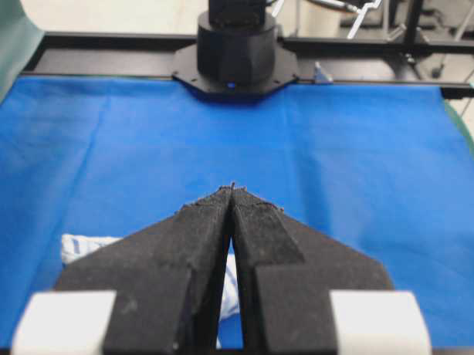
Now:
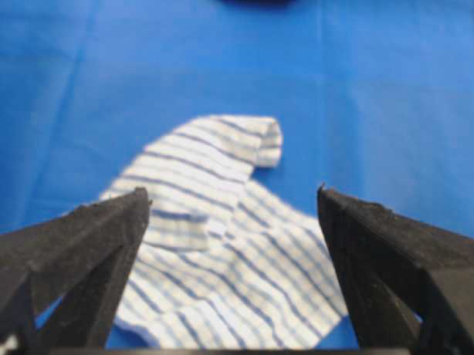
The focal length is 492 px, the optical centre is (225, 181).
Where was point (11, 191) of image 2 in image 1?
[32, 229]
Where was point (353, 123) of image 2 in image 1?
[319, 176]
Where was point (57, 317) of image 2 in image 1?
on the gripper
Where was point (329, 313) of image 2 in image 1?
hidden
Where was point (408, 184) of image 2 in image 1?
[369, 214]
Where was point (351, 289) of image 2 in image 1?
on the gripper
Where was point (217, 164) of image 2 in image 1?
hidden
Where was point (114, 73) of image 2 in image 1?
[121, 151]
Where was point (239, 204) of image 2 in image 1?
hidden
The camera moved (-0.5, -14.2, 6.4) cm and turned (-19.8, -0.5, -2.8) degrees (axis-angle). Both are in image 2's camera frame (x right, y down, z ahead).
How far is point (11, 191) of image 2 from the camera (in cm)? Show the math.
In image 1: (32, 229)
Lens distortion: small
Corrected for the turn = (32, 229) rotated by (19.8, 0.5, 2.8) degrees = (33, 47)
Parallax in y = 47 - 191 = -144 px
Pixels from centre = 47 - 181 = -134 px
Depth = (focal length * move down - pixels from centre * move ahead) / parallax = (492 * (-14.2) - (-134) * 6.4) / (-144) = (-6986.4 - (-857.6)) / (-144) = -6128.8 / (-144) = 42.6 cm
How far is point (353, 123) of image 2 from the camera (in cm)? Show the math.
In image 1: (319, 176)
Lens distortion: small
Corrected for the turn = (319, 176) rotated by (19.8, 0.5, 2.8) degrees = (334, 3)
Parallax in y = 3 - 123 = -120 px
Pixels from centre = 3 - 181 = -178 px
Depth = (focal length * move down - pixels from centre * move ahead) / parallax = (492 * (-14.2) - (-178) * 6.4) / (-120) = (-6986.4 - (-1139.2)) / (-120) = -5847.2 / (-120) = 48.7 cm
